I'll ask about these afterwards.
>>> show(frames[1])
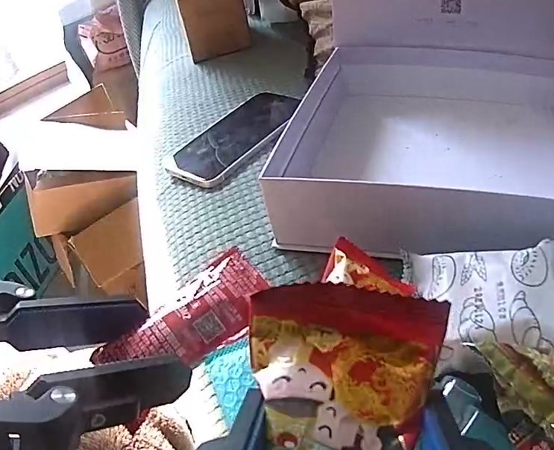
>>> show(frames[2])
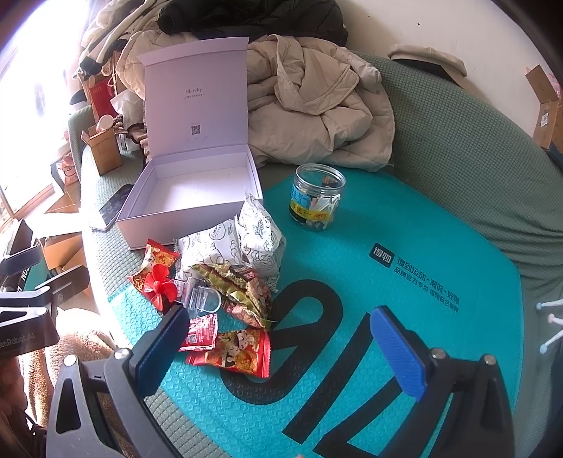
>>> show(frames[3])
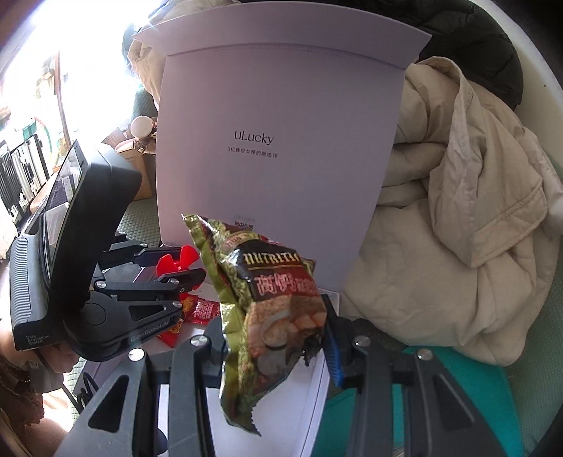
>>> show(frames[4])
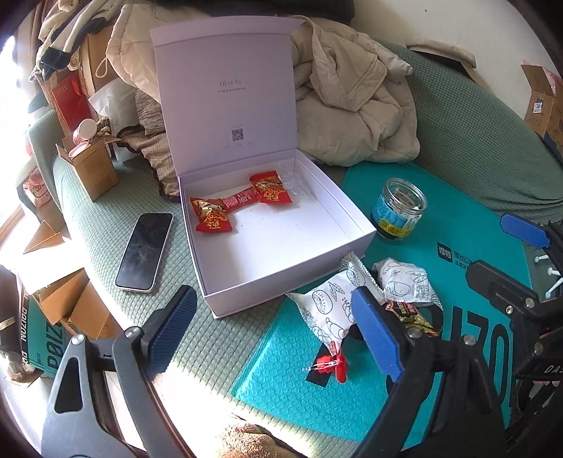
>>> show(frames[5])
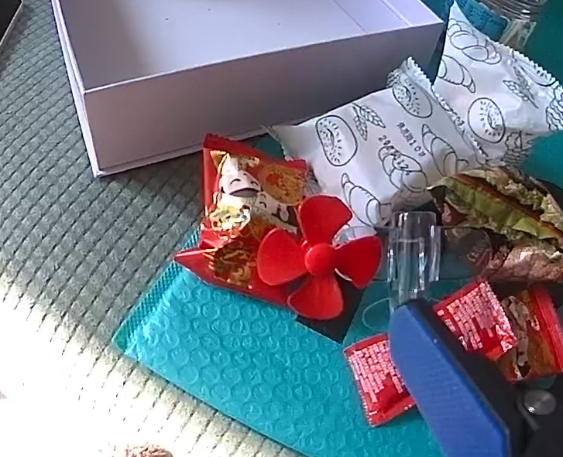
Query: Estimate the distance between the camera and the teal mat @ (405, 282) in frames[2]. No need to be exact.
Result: 28 cm
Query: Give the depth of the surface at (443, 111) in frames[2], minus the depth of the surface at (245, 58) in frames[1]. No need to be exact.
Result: -25 cm
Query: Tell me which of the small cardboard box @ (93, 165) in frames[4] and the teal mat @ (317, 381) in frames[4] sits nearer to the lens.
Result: the teal mat
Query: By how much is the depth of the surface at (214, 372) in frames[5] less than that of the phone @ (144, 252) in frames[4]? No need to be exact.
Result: 9 cm
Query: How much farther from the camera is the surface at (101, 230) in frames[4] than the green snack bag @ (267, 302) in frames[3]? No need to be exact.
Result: 23 cm
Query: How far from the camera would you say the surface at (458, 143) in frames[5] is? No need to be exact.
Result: 23 cm
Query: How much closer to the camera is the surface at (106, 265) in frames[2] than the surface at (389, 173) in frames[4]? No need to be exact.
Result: 19 cm
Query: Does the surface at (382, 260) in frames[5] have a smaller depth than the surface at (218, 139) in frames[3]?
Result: nope
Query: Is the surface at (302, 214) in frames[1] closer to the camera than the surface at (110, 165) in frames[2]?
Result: yep
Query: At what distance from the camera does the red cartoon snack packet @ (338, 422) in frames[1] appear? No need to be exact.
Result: 10 cm
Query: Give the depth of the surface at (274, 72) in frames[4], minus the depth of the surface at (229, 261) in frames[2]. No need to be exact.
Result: 6 cm
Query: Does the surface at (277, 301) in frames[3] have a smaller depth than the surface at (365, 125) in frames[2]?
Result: yep
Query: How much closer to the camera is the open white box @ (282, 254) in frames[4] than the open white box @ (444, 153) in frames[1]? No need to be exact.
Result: 6 cm
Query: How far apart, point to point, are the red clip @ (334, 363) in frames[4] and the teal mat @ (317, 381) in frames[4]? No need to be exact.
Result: 3 cm
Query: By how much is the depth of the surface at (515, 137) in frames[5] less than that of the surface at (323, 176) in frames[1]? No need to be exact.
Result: 13 cm
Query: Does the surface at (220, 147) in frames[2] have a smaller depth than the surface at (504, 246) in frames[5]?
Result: nope
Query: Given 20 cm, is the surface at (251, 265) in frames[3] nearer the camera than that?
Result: yep
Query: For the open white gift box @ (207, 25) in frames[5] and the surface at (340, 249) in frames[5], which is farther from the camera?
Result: the open white gift box @ (207, 25) in frames[5]
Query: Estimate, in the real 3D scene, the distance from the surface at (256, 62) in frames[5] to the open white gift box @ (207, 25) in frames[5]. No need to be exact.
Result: 12 cm
